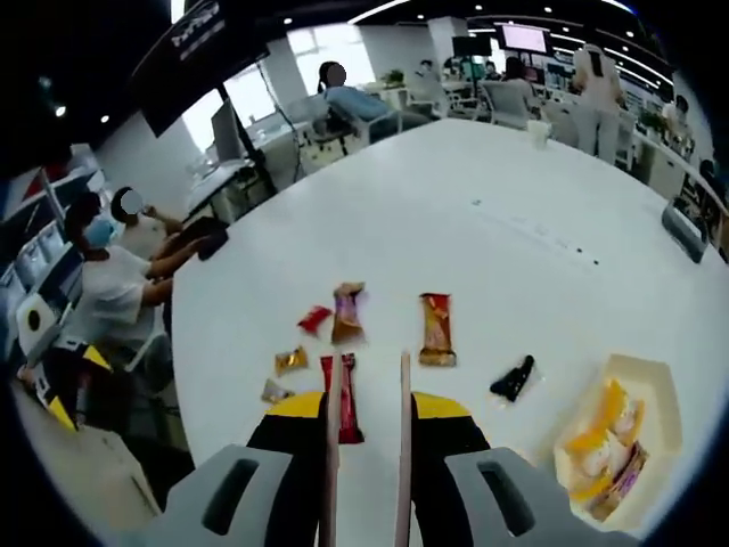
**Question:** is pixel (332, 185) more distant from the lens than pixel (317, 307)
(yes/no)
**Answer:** yes

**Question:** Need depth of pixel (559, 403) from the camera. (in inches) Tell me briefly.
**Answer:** Pixel (559, 403) lies at roughly 6.1 inches from the camera.

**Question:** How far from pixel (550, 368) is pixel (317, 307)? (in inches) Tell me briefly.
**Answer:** Taking depth into account, pixel (317, 307) and pixel (550, 368) are 11.3 inches apart.

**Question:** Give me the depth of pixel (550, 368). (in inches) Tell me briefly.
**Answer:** The camera sees pixel (550, 368) at a depth of 7.2 inches.

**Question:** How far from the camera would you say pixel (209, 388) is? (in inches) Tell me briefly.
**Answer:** In this image, the depth of pixel (209, 388) is roughly 10.3 inches.

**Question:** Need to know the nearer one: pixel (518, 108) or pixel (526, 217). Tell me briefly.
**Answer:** Checking pixel (518, 108) against pixel (526, 217), the one with less depth is pixel (526, 217).

